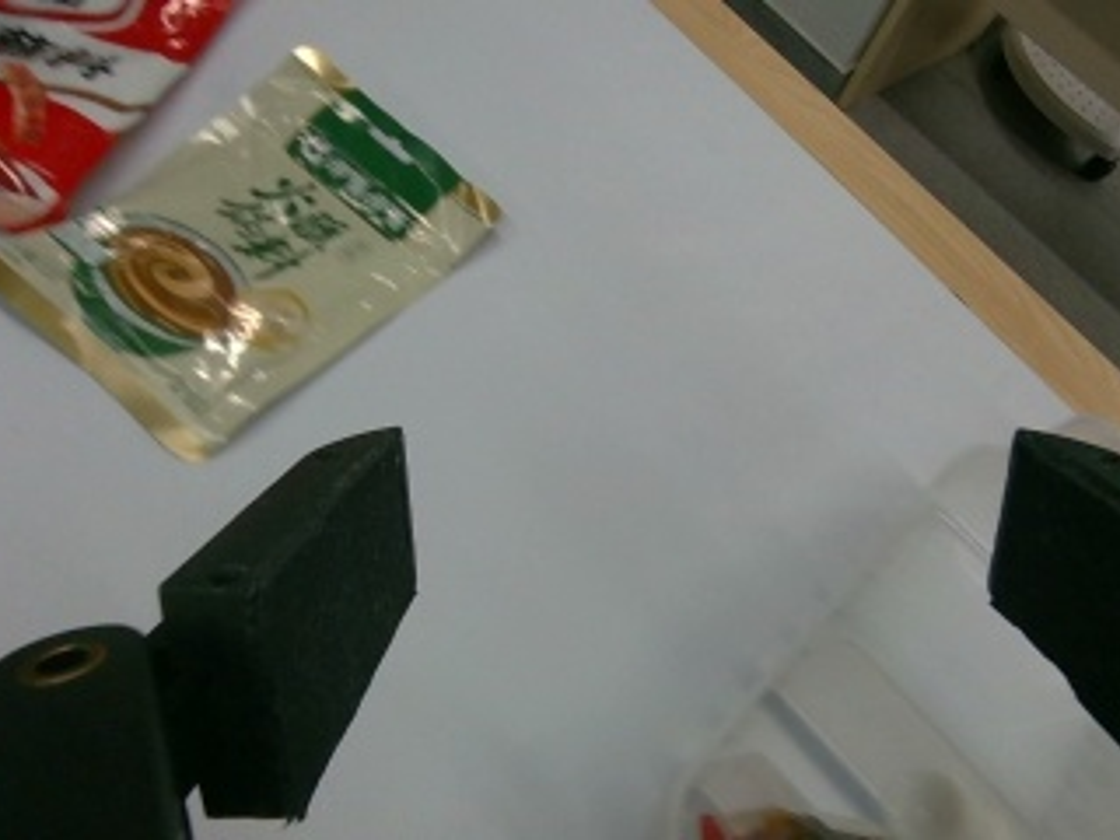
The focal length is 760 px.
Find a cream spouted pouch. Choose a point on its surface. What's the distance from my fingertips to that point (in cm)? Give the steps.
Where the fingertips would meet: at (695, 463), depth ≈ 11.2 cm
Cream spouted pouch: at (211, 285), depth ≈ 30.4 cm
Forward = object depth - fingertip depth = 30.4 - 11.2 = 19.2 cm
Right of the fingertips ≈ -17.9 cm
Down from the fingertips ≈ -6.0 cm
Straight-line distance = √(forward² + right² + down²) = √(19.2² + (-17.9)² + (-6.0)²) = 26.9 cm
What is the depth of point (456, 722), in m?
0.266
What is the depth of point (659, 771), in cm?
27.7
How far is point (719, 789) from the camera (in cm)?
27.8
